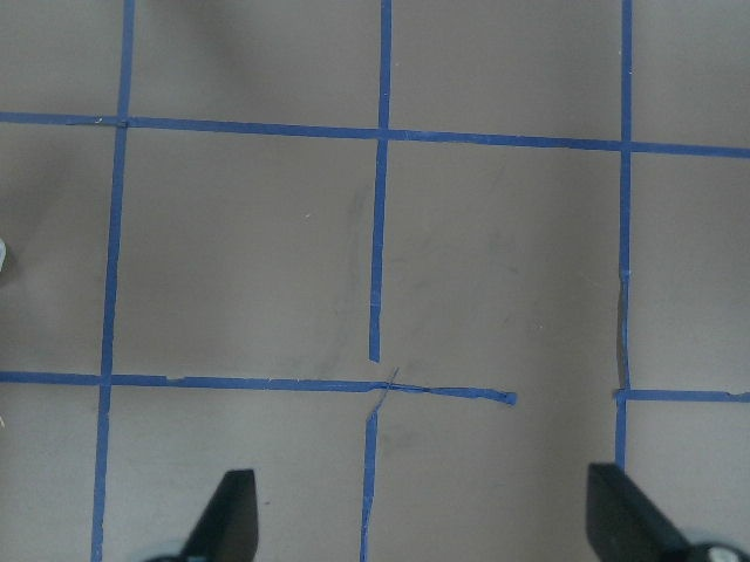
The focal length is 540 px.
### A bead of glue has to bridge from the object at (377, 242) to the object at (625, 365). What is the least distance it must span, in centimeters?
22.7cm.

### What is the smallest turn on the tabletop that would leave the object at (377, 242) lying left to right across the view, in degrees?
88 degrees.

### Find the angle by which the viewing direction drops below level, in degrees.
87 degrees.

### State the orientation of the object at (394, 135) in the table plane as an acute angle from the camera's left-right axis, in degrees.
2 degrees.

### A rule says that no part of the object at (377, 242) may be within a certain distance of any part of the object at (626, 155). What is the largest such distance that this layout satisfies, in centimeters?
22.4cm.

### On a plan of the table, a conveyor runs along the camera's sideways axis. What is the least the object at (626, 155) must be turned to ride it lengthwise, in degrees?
89 degrees.

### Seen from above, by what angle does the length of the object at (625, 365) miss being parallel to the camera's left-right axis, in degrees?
89 degrees.

